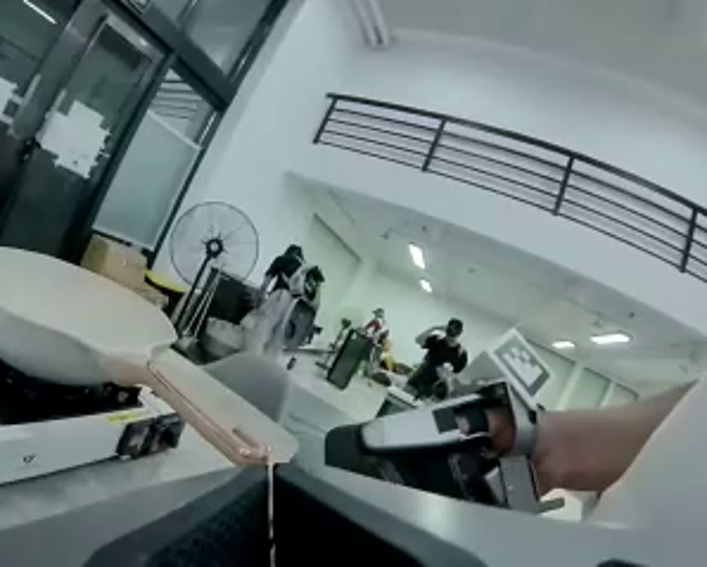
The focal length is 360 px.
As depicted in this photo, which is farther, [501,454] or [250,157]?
[250,157]

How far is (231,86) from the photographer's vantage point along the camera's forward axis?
3.507 m

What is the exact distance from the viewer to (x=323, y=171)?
4538 mm

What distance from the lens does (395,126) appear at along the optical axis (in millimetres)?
4445

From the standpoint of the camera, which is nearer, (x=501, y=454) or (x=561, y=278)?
(x=501, y=454)

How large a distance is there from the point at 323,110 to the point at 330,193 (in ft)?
3.960

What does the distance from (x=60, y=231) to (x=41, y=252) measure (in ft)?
0.810

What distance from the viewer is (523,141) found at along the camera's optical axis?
3917 millimetres

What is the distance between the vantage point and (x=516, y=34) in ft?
12.391

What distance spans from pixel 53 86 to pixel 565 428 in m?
3.283

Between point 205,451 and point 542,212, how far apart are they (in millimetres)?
4100

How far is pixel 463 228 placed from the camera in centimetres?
400.7

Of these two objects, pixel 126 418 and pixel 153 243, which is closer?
pixel 126 418

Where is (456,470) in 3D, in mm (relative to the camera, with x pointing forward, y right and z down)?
(282, 91, 154)

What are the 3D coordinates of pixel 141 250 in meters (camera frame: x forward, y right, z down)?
(3.304, -2.190, -0.371)

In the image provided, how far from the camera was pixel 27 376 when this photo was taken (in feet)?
1.043

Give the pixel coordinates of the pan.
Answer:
[43,307]

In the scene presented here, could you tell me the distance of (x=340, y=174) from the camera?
176.08 inches
